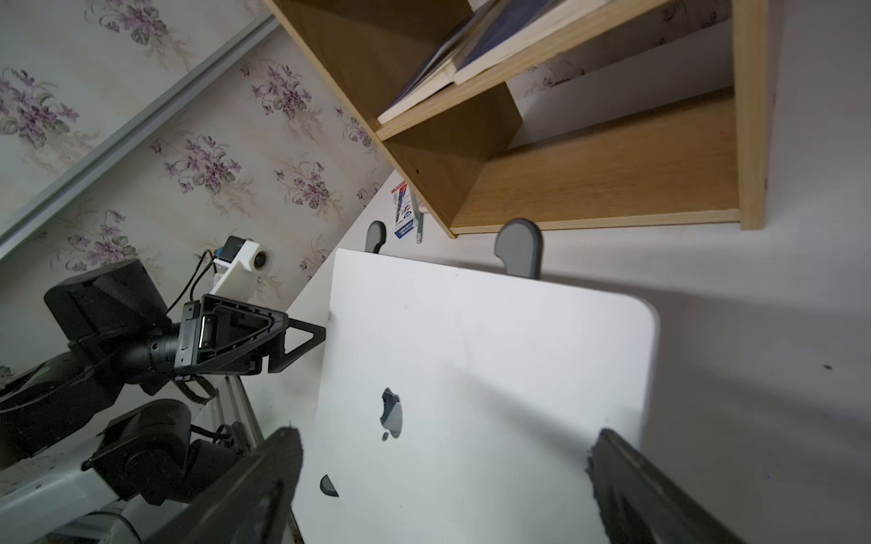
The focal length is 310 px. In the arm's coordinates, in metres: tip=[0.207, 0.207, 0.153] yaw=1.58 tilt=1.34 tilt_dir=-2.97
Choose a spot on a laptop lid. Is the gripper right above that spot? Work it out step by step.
Laptop lid: at (495, 339)
Where the gripper would land: (522, 494)
Error right in the picture ~ 0.009 m (measured parallel to the ground, though from here the point appears left of the landing spot)
Error up in the picture ~ 0.054 m
Picture right, in the arm's axes = (cos(yaw), sin(yaw)) = (cos(1.58), sin(1.58)) = (-0.009, 1.000)
Picture up, in the arm's axes = (-sin(yaw), cos(yaw)) = (-1.000, -0.009)
Move = error right * picture right + error up * picture up = 0.009 * (-0.009, 1.000) + 0.054 * (-1.000, -0.009) = (-0.054, 0.009) m
Target = tip + move = (0.207, 0.207) + (-0.054, 0.009) = (0.153, 0.216) m
Distance to move = sqrt((-0.054)**2 + 0.009**2) = 0.055 m
Lined up (within 0.02 m)? 0.055 >= 0.02, so no
